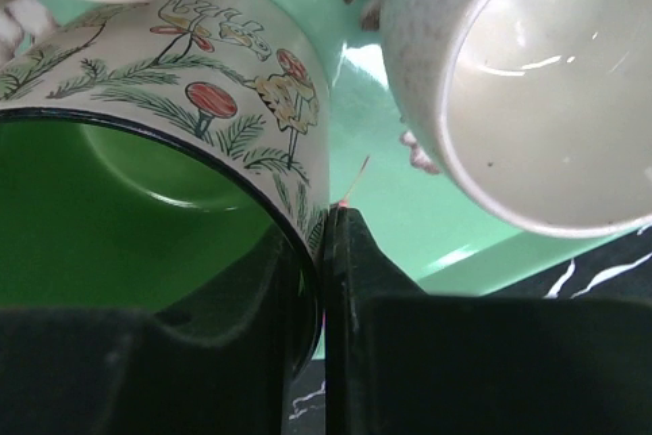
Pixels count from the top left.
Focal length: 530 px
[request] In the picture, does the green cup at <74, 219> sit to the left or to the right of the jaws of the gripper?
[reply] Left.
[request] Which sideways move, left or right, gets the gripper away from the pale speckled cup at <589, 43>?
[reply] Left.
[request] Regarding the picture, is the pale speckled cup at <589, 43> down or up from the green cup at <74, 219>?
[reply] Up.
